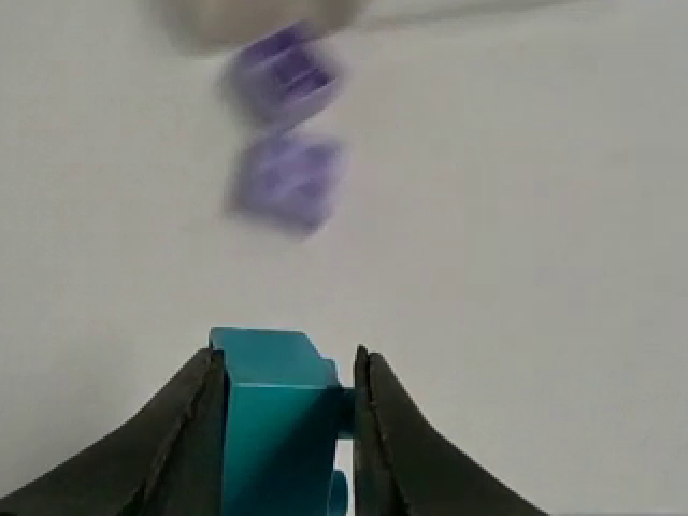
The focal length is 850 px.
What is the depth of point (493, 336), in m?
0.337
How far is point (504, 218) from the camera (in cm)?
35.9
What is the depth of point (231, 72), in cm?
34.7
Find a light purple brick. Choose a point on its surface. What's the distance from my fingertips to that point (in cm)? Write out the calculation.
Where the fingertips would meet: pixel (291, 373), depth ≈ 14.9 cm
Light purple brick: pixel (291, 170), depth ≈ 31.8 cm
Forward = object depth - fingertip depth = 31.8 - 14.9 = 16.9 cm
Right of the fingertips ≈ -0.7 cm
Down from the fingertips ≈ -5.7 cm
Straight-line distance = sqrt(forward^2 + right^2 + down^2) = sqrt(16.9^2 + (-0.7)^2 + (-5.7)^2) = 17.8 cm
